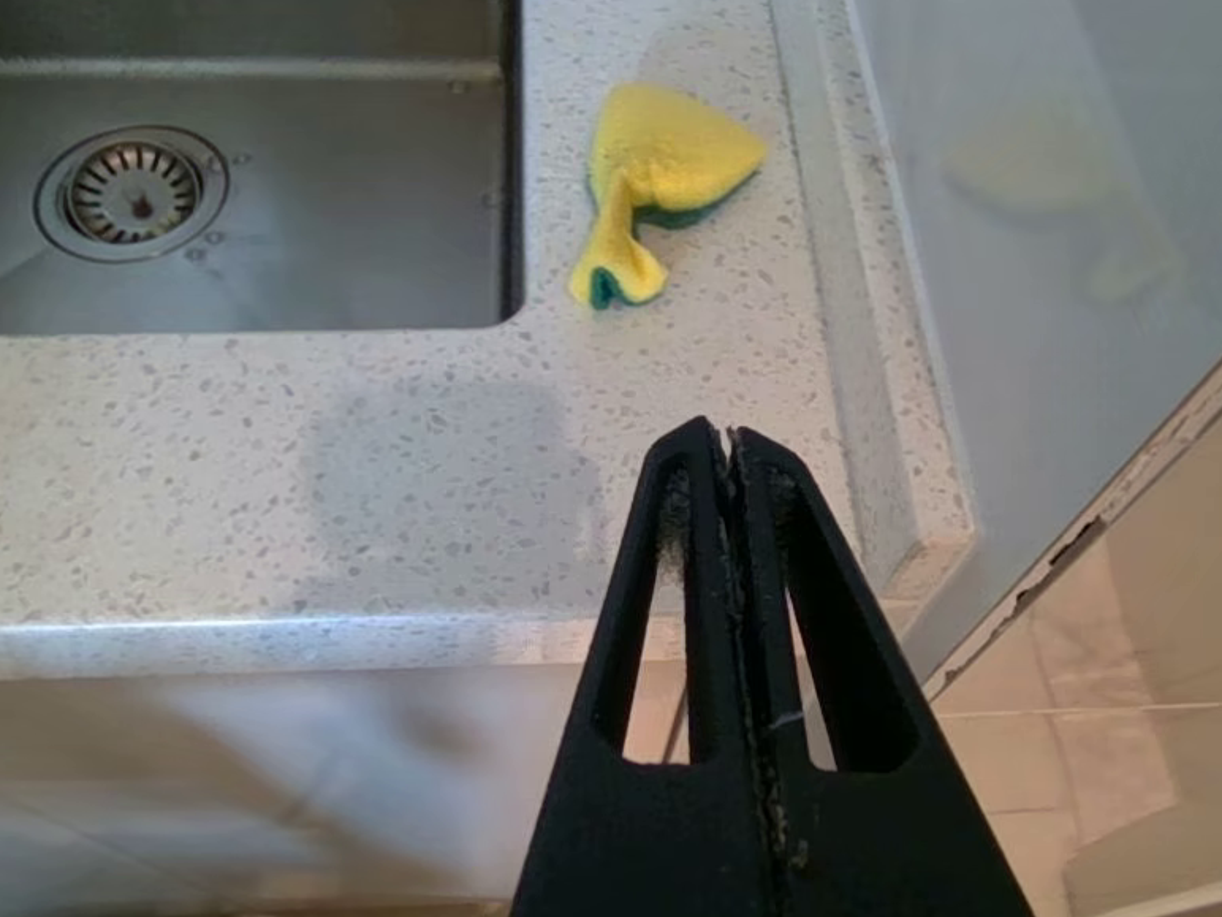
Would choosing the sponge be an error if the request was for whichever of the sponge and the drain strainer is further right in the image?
No
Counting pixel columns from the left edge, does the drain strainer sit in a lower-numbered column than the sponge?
Yes
